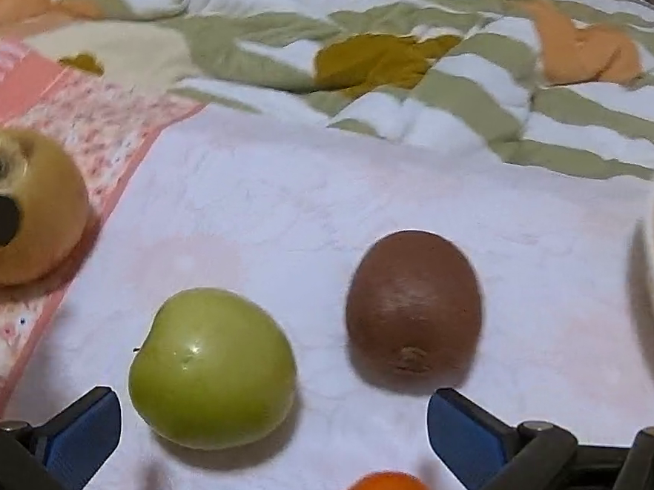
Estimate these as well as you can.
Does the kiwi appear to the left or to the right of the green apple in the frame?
Right
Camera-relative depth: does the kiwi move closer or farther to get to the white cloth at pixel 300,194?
Farther
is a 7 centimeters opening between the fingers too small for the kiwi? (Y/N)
N
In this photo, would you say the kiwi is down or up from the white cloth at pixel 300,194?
Down
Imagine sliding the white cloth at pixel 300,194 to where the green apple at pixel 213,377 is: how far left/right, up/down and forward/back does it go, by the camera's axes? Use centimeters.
Left: 3.2 centimeters, then down: 6.8 centimeters, then back: 10.7 centimeters
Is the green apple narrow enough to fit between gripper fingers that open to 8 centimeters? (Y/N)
Y
